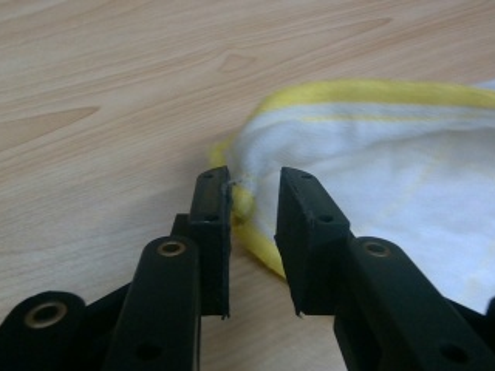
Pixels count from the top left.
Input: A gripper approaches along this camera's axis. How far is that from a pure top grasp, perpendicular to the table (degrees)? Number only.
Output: 27
